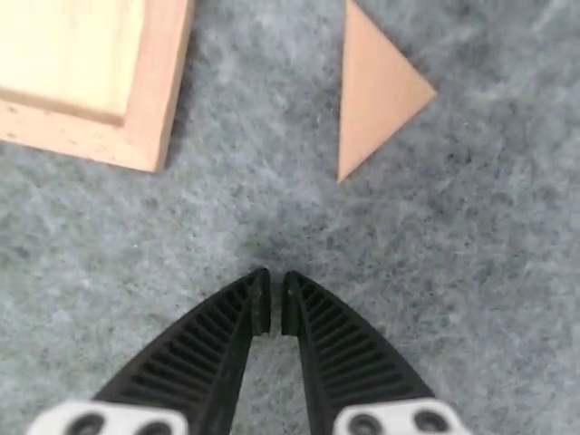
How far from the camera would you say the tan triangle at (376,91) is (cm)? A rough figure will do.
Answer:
11 cm.
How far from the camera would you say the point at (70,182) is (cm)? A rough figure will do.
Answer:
11 cm.
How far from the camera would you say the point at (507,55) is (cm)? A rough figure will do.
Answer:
12 cm.
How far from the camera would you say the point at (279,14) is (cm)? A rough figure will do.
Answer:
11 cm.
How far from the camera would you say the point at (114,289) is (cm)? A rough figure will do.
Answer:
12 cm.
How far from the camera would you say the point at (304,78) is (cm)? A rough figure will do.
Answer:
12 cm.
